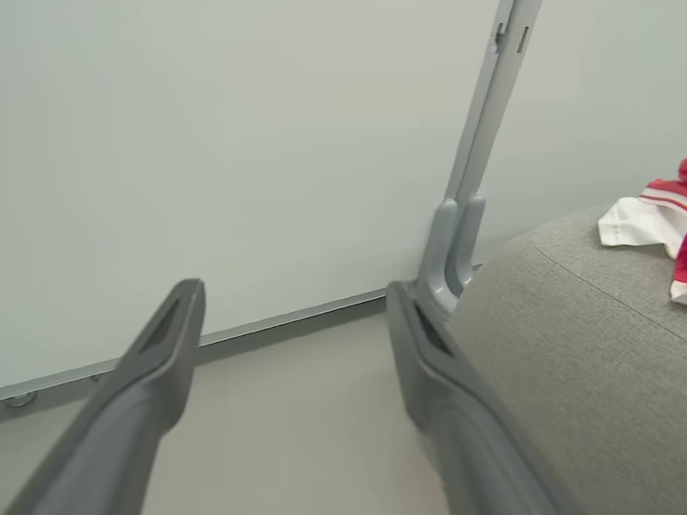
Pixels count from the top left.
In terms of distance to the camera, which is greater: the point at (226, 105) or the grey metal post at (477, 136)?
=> the grey metal post at (477, 136)
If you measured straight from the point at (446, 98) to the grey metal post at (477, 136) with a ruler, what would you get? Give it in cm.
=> 10.9 centimetres
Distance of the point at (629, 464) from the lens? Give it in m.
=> 0.385 metres
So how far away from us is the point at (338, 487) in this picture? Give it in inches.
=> 22.1 inches
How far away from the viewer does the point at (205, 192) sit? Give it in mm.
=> 525 millimetres
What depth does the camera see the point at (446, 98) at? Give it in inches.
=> 26.3 inches
